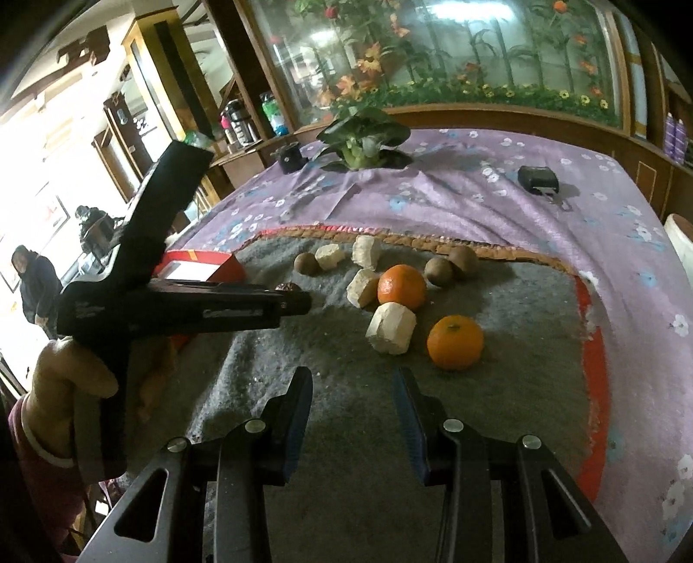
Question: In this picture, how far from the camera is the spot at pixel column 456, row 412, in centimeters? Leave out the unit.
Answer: 13.3

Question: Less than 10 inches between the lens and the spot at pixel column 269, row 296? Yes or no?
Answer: yes

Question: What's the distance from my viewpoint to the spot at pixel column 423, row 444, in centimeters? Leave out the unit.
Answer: 7.0

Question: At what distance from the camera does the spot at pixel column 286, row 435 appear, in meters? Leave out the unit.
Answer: 0.073

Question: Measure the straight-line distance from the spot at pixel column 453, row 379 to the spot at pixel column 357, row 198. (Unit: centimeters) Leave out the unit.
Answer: 27.5

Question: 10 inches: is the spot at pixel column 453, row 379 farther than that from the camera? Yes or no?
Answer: no

